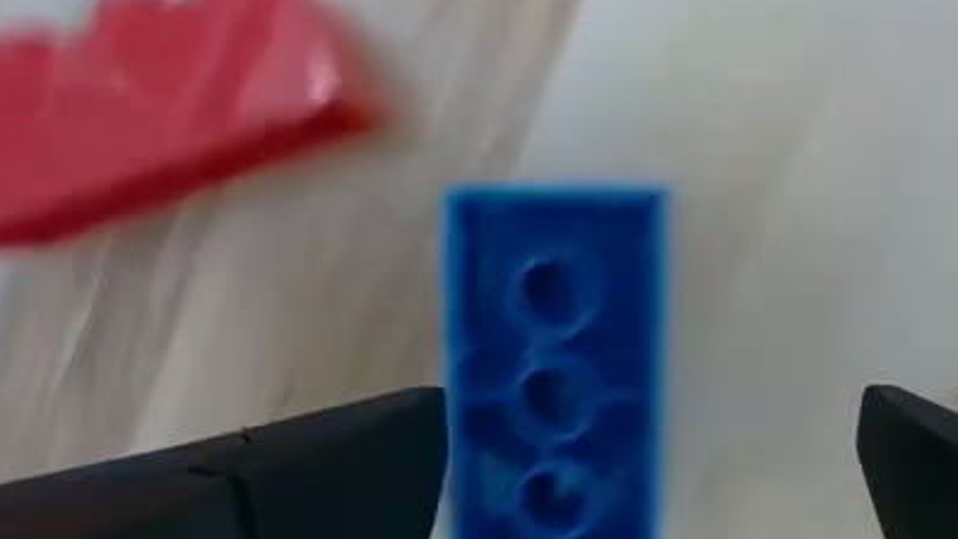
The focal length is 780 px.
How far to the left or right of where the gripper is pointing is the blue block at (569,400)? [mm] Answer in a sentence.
Measured left/right from the fingertips, the blue block at (569,400) sits 12 mm to the left.
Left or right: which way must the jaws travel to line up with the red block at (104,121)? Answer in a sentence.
Horizontally, the red block at (104,121) is offset from the gripper to the left.
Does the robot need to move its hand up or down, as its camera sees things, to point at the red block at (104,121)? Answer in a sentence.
In the camera picture, the vertical way to aim at the red block at (104,121) is up.
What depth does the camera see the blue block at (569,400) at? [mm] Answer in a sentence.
The estimated depth of the blue block at (569,400) from the camera is 115 mm.
